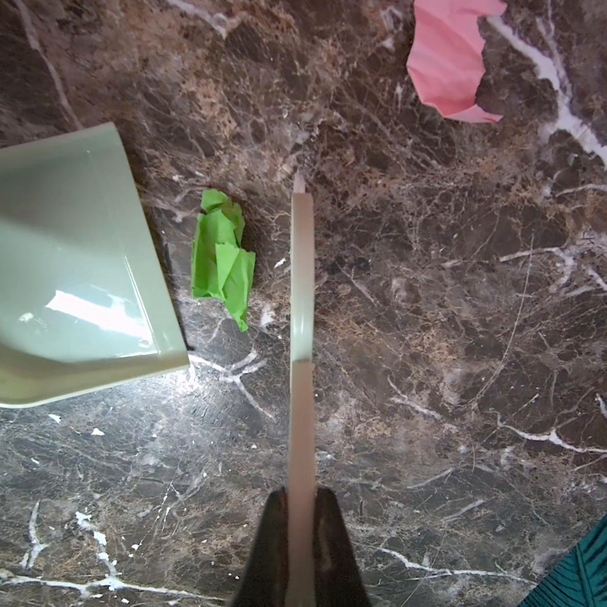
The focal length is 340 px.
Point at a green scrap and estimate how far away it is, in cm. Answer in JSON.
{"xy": [221, 260], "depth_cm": 18.4}
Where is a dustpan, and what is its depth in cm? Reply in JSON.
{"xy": [18, 226], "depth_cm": 18.9}
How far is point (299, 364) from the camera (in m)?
0.10
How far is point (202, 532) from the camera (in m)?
0.29
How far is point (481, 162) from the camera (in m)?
0.20
